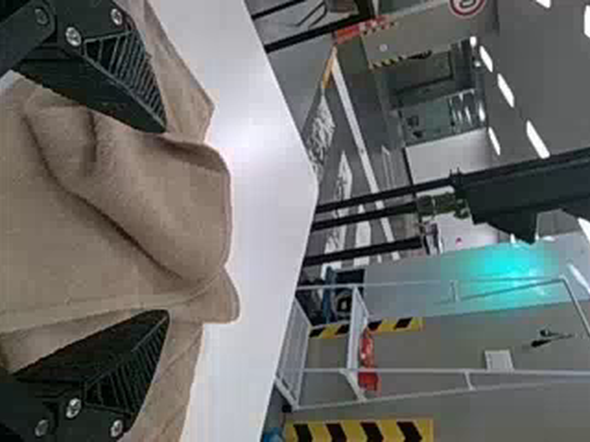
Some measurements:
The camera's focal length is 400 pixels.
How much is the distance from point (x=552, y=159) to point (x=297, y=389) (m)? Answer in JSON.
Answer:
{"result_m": 1.80}
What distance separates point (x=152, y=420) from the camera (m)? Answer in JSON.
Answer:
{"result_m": 0.32}
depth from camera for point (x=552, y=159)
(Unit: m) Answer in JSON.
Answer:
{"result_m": 1.85}
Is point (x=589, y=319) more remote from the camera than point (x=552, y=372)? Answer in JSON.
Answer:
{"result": true}
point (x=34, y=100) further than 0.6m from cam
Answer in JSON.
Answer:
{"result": false}
